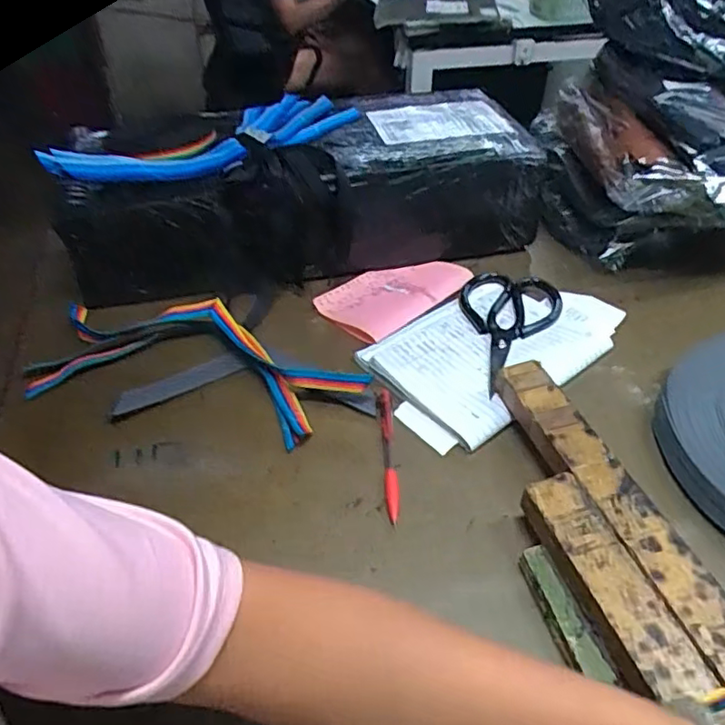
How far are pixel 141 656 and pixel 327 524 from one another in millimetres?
208

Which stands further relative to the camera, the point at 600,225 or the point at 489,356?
the point at 600,225

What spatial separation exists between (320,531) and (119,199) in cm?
41.4

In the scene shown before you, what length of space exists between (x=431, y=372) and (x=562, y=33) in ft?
4.133

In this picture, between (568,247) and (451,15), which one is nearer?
(568,247)

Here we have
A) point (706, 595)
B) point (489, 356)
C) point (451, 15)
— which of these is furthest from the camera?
point (451, 15)

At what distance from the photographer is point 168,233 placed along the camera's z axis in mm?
643

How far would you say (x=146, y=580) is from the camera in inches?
10.41

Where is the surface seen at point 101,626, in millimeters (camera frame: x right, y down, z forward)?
(-107, 108, 245)

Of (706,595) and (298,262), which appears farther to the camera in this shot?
(298,262)

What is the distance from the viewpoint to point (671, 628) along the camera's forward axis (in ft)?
1.127

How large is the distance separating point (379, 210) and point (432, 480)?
32.6 cm

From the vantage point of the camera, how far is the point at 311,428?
1.730 feet

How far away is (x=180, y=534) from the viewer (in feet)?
0.975

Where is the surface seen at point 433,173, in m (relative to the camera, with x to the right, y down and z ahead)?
(0.075, -0.200, 0.636)

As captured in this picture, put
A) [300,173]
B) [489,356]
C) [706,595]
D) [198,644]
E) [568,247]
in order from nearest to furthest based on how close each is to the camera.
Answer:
1. [198,644]
2. [706,595]
3. [489,356]
4. [300,173]
5. [568,247]

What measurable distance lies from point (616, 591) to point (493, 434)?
0.166 metres

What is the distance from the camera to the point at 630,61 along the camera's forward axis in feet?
2.040

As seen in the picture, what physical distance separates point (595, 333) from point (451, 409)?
0.178 meters

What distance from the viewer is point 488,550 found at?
0.435 meters

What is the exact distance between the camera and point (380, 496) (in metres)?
0.463

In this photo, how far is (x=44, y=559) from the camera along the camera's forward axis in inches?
9.43

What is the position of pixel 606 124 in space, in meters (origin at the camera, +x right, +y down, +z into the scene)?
(0.264, -0.257, 0.650)
